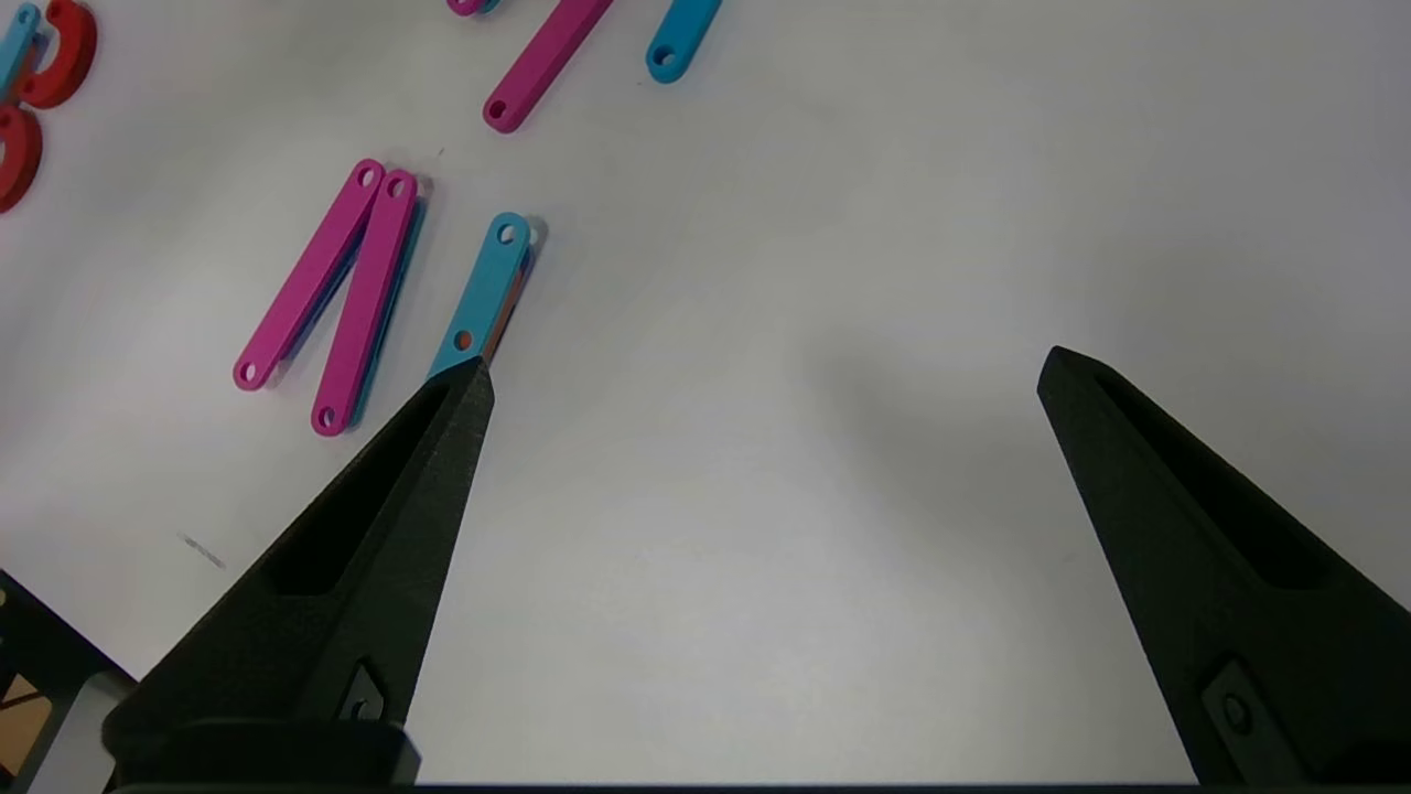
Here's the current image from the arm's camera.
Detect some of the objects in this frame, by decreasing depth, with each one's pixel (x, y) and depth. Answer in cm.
- red curved plastic piece: [65, 77]; 43.8 cm
- magenta plastic strip: [292, 308]; 34.6 cm
- magenta plastic strip: [374, 277]; 33.2 cm
- magenta plastic strip: [534, 57]; 32.7 cm
- blue plastic strip: [505, 250]; 31.1 cm

